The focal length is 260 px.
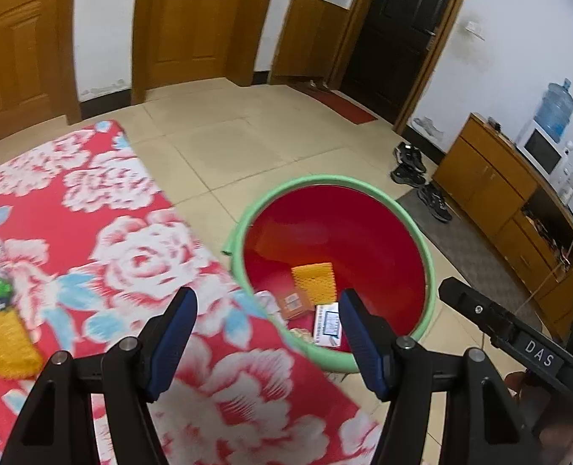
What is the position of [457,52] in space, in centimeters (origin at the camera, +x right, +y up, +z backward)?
(137.0, 137.5, -132.2)

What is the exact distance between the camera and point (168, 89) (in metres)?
1.549

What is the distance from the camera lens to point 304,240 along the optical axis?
0.427 m

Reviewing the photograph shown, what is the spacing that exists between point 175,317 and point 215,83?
215.5 cm

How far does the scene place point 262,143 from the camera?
4.414 ft

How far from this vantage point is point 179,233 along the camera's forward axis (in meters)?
0.208

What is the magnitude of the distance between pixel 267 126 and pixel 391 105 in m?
1.384

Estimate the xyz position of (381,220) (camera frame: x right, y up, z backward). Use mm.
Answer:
(137, 16, -357)

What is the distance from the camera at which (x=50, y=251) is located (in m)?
0.156

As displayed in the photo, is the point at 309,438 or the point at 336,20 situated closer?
the point at 309,438

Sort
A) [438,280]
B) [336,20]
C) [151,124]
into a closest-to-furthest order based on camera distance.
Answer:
[438,280] → [151,124] → [336,20]

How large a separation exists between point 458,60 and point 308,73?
1.404 m

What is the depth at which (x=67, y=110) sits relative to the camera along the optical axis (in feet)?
3.285

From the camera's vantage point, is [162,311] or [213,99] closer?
[162,311]

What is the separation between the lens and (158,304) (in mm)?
165

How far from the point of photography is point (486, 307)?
0.386 ft

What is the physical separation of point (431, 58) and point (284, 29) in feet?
3.980

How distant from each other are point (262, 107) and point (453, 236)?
1.479 m

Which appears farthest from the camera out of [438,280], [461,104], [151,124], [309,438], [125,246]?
[461,104]

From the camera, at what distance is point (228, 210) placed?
98.5 cm

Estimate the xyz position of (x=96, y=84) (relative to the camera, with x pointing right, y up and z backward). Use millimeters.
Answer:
(-1104, 871, -1036)

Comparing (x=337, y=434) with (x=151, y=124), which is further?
(x=151, y=124)

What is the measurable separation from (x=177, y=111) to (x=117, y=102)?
0.421 m
